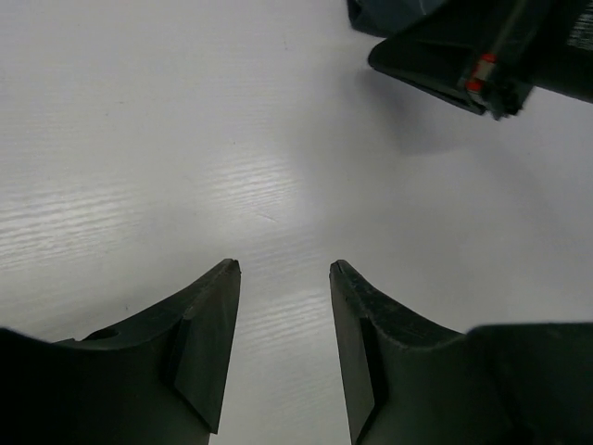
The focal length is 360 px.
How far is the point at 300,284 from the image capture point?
0.839 ft

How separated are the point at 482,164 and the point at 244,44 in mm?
233

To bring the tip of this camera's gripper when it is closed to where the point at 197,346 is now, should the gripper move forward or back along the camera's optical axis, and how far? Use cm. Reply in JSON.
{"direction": "back", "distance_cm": 5.7}

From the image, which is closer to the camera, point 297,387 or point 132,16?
point 132,16

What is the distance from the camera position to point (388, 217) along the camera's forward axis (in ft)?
0.946

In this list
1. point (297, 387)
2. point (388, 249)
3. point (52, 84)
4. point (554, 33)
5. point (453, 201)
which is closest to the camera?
point (554, 33)

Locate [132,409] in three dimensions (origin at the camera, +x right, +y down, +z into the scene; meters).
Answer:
(-0.029, 0.031, 0.062)

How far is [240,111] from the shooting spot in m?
0.242

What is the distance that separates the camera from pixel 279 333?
0.815 ft

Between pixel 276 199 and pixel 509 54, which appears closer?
pixel 509 54

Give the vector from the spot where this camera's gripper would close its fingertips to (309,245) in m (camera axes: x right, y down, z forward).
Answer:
(0.014, -0.004, 0.110)

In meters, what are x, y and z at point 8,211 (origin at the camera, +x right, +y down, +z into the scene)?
(-0.154, -0.008, 0.190)

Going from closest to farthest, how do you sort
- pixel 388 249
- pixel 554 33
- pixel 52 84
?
pixel 554 33 < pixel 52 84 < pixel 388 249

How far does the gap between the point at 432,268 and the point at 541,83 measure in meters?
0.156

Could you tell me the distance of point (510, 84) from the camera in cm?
20.0

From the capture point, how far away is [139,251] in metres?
0.214

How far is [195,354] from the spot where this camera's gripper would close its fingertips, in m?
0.064

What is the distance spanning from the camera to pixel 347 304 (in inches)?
4.12

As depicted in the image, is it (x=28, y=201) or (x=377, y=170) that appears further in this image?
(x=377, y=170)

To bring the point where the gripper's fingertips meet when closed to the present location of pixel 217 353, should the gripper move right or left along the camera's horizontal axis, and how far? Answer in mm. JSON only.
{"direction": "left", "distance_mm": 20}

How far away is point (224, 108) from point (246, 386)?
183mm

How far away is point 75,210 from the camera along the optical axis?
202 millimetres

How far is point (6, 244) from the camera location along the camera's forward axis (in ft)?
0.619

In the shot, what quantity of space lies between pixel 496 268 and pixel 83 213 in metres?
0.332

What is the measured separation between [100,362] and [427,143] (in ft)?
1.006

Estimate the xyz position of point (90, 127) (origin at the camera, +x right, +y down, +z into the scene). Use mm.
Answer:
(-120, -58, 206)

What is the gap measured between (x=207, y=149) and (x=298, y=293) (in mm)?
115
